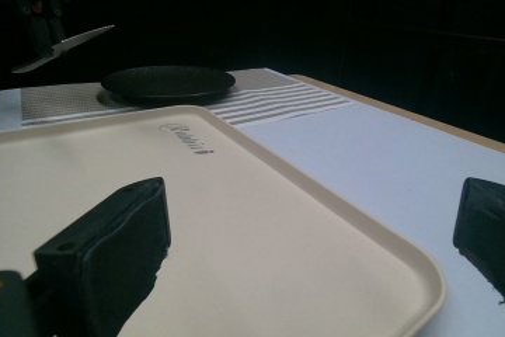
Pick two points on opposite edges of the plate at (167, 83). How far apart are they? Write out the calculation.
Actual span ≈ 20.8 cm
Opposite edges: (101, 83), (234, 83)
Apparent span = 234 - 101 = 133 px
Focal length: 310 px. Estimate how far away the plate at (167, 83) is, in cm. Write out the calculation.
Distance from the camera = focal length · actual span / apparent span = 310 · 20.8 / 133 = 48.5 cm
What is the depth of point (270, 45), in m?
0.891
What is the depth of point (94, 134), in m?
0.345
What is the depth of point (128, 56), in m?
0.633
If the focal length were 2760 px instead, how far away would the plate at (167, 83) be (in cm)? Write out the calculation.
Distance from the camera = focal length · actual span / apparent span = 2760 · 20.8 / 133 = 431.6 cm
